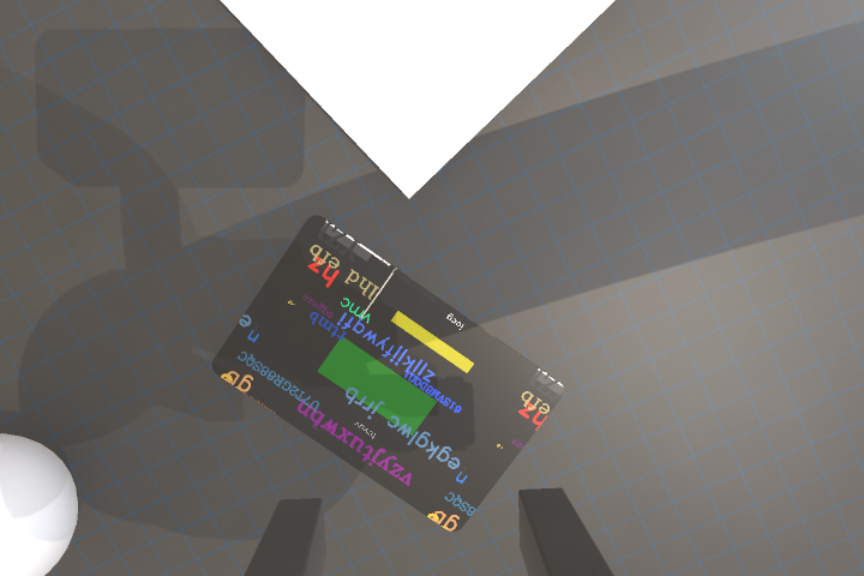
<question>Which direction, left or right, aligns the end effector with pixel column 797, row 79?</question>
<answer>right</answer>
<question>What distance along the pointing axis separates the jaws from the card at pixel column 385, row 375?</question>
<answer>5.6 centimetres</answer>
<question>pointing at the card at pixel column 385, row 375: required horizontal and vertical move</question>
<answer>0.9 centimetres to the left, 1.7 centimetres up</answer>
